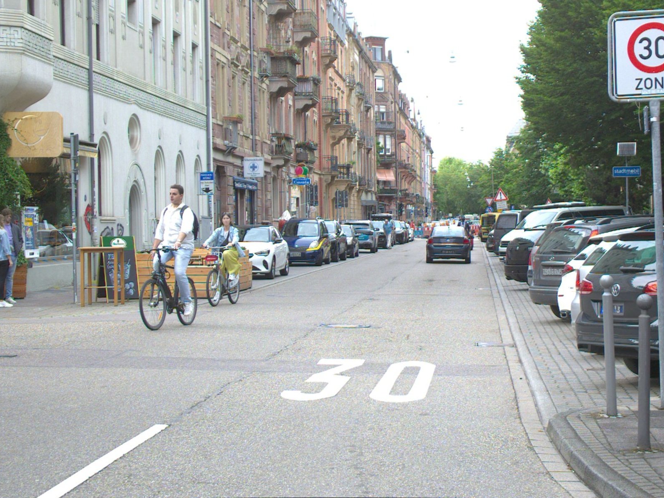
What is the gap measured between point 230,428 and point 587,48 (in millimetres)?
35355

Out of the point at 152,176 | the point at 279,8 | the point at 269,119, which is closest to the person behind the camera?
the point at 152,176

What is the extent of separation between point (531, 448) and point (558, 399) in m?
2.88

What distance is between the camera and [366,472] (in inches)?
346

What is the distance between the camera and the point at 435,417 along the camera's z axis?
11.3 metres

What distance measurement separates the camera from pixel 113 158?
3635 cm

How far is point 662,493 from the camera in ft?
24.9

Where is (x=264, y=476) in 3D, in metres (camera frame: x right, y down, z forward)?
(-0.41, 1.37, 8.61)

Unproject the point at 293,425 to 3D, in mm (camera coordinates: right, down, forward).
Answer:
(-293, 1340, 10877)

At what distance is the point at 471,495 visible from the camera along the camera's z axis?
8.14 metres

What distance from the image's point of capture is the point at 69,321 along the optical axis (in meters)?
22.1

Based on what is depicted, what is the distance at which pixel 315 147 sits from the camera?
251 ft

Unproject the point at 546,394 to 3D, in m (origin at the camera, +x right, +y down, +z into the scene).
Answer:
(1.96, 1.32, 13.02)

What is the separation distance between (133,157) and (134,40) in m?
3.12

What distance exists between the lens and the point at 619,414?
10.2m

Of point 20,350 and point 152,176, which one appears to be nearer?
point 20,350

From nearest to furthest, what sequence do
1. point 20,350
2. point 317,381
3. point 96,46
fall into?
point 317,381
point 20,350
point 96,46

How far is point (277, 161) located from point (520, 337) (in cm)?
4254

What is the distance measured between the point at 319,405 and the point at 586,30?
37830mm

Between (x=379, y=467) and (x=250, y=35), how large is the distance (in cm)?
4839

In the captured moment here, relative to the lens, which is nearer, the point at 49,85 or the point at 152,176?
the point at 49,85

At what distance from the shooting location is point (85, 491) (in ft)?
26.8

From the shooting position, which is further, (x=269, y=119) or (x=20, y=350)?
(x=269, y=119)
